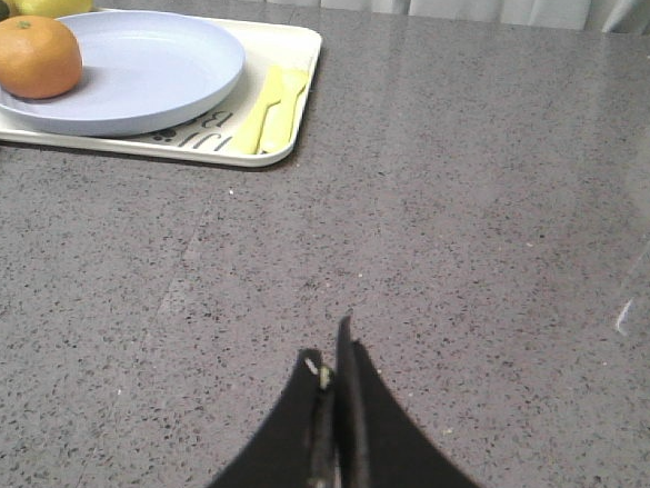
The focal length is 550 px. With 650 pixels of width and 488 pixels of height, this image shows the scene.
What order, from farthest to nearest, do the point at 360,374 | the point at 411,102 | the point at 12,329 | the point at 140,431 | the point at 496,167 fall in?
the point at 411,102 > the point at 496,167 > the point at 12,329 > the point at 140,431 > the point at 360,374

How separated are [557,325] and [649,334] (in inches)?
2.08

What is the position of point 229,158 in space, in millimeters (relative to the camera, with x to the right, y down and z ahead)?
(-72, -65, 412)

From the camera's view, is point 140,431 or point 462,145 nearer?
point 140,431

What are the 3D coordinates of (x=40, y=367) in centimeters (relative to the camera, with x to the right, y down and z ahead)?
(-14.4, 6.2, 28.0)

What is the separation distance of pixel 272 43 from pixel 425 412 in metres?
0.456

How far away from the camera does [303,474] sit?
0.232 feet

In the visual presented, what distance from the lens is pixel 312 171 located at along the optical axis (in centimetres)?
42.2

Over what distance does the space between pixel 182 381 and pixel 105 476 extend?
0.054 meters

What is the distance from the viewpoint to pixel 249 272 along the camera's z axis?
0.336 m

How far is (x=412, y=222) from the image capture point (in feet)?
1.259

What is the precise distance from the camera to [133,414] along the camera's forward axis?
26.4 cm

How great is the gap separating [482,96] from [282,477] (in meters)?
0.521

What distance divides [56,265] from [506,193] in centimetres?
31.4

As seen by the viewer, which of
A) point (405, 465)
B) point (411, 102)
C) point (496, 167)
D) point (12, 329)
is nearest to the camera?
point (405, 465)

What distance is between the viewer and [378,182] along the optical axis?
16.40 inches

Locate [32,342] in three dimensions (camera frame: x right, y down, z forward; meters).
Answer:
(-0.154, 0.052, 0.290)

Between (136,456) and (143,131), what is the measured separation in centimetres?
26.5

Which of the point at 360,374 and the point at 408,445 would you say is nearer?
the point at 408,445

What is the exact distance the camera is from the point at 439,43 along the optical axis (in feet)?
2.055

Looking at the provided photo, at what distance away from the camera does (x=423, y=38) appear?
0.635 meters

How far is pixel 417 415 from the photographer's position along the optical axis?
0.272 metres

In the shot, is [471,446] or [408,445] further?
[471,446]
